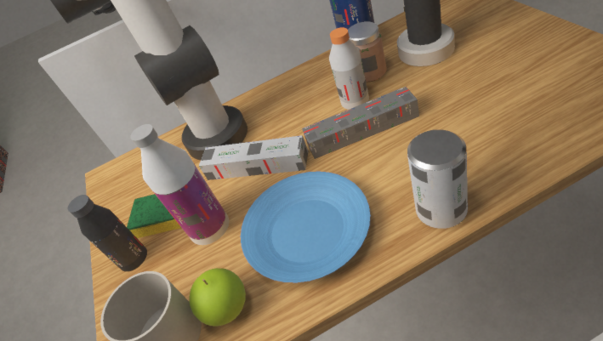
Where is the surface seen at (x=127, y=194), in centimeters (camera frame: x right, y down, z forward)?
(-32.0, 4.4, 79.4)

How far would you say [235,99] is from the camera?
2.981ft

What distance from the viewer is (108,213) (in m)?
0.61

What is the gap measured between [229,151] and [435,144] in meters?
0.36

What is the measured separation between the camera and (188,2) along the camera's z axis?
1039mm

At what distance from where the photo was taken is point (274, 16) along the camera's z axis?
1.15 metres

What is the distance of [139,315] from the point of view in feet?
1.89

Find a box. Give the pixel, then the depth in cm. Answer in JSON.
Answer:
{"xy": [361, 122], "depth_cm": 69.5}

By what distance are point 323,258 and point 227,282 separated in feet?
0.43

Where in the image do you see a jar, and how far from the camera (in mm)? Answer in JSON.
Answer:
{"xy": [369, 48], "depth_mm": 765}

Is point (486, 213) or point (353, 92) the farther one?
point (353, 92)

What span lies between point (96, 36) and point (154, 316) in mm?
712

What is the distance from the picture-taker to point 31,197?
2412 millimetres

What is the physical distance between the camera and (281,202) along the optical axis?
26.10 inches

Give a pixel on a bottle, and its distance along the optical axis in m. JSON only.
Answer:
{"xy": [108, 233], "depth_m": 0.608}

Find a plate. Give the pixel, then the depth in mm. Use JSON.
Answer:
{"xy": [304, 226], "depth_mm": 627}

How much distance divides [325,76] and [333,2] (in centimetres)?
14.5

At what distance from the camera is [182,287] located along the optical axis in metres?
0.62

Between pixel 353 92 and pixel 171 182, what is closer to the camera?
pixel 171 182

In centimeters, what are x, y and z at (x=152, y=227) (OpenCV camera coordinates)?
(-23.7, 9.1, 69.0)

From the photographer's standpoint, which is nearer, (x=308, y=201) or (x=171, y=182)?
(x=171, y=182)
